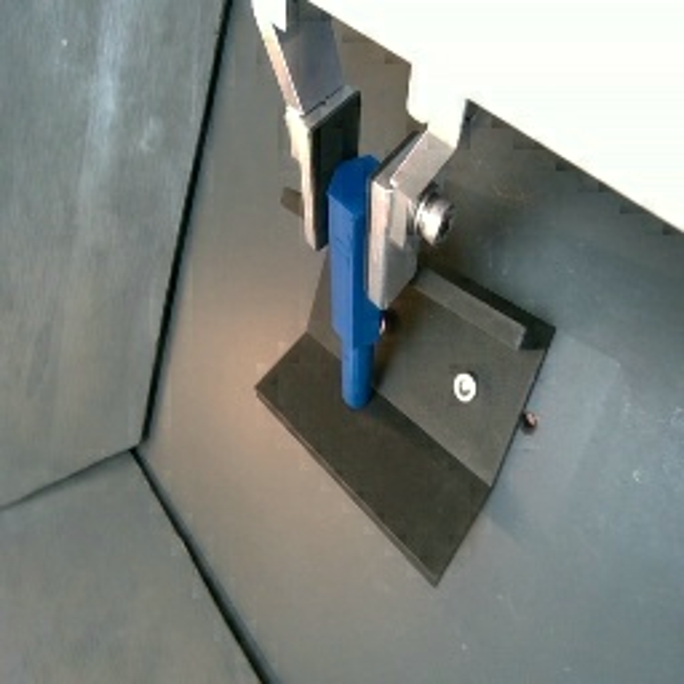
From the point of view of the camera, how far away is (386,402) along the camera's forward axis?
0.212m

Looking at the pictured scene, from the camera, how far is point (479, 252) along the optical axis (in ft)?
0.622

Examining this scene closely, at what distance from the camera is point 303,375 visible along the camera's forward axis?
0.229 m

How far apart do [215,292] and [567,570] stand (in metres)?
0.255

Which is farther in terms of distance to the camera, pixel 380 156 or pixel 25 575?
pixel 25 575

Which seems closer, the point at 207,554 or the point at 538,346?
the point at 538,346

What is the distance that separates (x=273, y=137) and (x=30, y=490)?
329 millimetres

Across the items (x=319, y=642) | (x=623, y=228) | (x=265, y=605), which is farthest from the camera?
(x=265, y=605)

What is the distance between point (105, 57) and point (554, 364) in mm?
327

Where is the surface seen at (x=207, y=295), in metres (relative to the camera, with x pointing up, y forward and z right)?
(0.027, 0.320, -0.098)

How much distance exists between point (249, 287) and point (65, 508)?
243 mm

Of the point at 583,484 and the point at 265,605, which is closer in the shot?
the point at 583,484

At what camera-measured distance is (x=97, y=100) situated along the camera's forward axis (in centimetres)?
30.4

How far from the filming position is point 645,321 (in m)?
0.152

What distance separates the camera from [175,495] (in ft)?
1.150

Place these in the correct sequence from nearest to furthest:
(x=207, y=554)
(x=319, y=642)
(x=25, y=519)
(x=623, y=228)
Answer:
1. (x=623, y=228)
2. (x=319, y=642)
3. (x=207, y=554)
4. (x=25, y=519)

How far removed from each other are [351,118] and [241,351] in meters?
0.184

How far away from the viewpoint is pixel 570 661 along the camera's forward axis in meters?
0.168

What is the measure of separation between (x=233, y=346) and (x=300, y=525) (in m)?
0.106

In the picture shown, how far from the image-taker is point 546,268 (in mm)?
172

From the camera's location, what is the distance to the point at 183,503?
1.127ft

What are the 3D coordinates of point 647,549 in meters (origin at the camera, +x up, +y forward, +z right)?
(-0.057, 0.152, 0.115)

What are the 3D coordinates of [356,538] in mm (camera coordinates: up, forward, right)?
(-83, 234, 12)
